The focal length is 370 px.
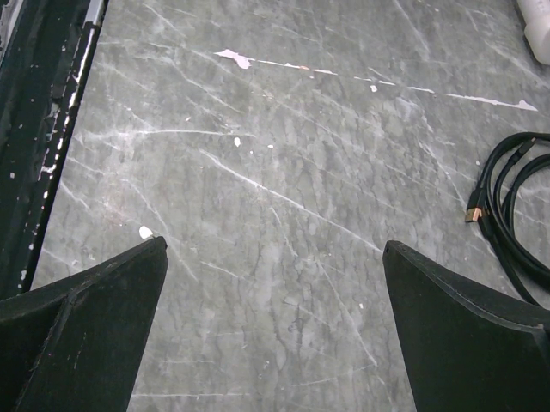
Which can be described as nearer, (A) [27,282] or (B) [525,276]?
(A) [27,282]

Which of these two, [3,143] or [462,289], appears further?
[3,143]

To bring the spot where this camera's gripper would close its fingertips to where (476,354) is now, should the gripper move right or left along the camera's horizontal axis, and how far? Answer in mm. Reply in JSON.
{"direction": "right", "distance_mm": 42}

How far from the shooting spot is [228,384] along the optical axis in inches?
10.84

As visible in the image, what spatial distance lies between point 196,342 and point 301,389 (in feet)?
0.28

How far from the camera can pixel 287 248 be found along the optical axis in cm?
30.6

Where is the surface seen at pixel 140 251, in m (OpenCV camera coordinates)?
(-0.046, 0.016, 0.130)

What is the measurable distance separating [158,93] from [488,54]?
1.106 feet

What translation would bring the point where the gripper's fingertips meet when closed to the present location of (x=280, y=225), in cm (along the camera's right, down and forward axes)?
(0.6, -0.2, 16.1)

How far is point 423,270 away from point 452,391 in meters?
0.03

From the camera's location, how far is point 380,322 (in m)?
0.30

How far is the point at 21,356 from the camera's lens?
0.237ft

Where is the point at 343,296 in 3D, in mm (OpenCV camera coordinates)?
(56, 73, 301)

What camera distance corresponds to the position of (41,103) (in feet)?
1.02

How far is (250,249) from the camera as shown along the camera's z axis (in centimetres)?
30.2

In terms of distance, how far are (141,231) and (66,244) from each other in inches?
2.16

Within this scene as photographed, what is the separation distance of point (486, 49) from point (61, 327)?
0.45 meters

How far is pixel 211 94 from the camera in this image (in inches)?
13.06

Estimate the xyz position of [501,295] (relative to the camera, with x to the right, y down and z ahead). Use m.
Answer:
(0.056, 0.022, 0.089)

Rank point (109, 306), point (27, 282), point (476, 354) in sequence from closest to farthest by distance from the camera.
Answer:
1. point (476, 354)
2. point (109, 306)
3. point (27, 282)

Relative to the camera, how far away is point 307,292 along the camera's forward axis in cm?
29.9

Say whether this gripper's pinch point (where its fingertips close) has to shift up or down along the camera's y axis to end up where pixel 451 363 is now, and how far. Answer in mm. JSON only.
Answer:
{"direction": "down", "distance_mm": 19}

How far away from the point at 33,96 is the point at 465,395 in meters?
0.36

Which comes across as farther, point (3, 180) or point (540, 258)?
point (540, 258)

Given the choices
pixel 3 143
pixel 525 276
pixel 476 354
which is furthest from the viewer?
pixel 525 276

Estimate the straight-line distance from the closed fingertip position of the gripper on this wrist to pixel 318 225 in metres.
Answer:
0.17

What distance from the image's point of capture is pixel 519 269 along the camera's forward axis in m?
0.32
